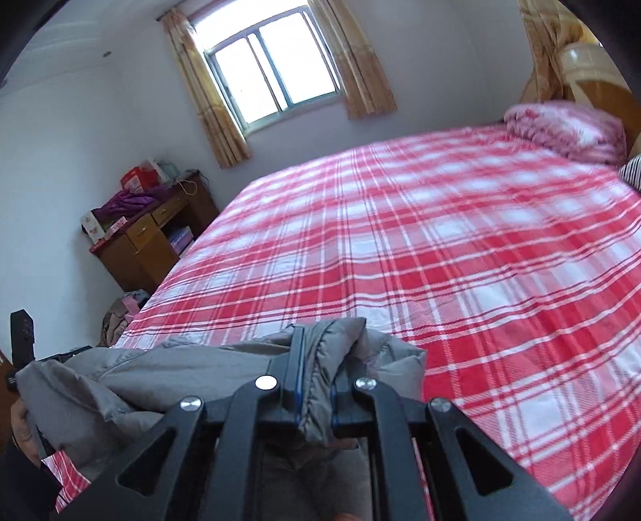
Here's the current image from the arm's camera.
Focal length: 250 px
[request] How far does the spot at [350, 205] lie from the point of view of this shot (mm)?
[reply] 574 mm
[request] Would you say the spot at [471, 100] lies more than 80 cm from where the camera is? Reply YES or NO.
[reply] YES
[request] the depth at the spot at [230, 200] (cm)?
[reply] 222.9 cm
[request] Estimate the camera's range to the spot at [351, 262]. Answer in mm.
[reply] 403 mm
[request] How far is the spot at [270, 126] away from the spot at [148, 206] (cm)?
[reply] 115.4 cm
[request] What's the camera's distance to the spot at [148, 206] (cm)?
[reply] 146.8 cm
